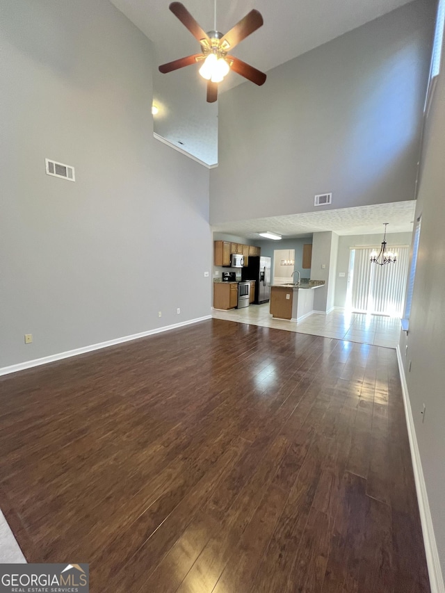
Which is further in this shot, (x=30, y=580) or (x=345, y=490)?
(x=345, y=490)

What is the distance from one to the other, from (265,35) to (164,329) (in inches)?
232

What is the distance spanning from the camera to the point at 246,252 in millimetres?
8469

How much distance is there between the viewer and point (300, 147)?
4.60 metres

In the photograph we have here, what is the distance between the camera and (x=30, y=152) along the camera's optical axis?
2.96 metres

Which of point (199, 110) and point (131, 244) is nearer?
point (131, 244)

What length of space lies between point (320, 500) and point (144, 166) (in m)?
5.12

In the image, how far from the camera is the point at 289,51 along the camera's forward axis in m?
4.55

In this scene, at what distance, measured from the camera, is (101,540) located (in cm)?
115

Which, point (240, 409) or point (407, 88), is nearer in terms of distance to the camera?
point (240, 409)

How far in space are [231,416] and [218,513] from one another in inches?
35.0

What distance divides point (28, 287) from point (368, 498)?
4022mm

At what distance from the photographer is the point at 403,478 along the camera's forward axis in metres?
1.55

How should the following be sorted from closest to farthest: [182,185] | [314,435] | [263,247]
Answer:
[314,435] → [182,185] → [263,247]

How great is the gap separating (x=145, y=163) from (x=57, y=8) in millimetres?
1975

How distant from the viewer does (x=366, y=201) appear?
13.3 feet

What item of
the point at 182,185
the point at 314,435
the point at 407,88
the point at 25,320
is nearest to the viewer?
the point at 314,435

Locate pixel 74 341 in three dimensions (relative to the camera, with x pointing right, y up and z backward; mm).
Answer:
(-2272, -695, -3578)

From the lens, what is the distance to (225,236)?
25.7 ft

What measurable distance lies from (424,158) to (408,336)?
2.25 m

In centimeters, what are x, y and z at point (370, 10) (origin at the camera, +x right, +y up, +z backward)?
(243, 469, -381)

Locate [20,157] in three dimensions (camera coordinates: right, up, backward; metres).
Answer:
(-2.50, 1.72, -2.88)

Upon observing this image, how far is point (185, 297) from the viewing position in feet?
18.1
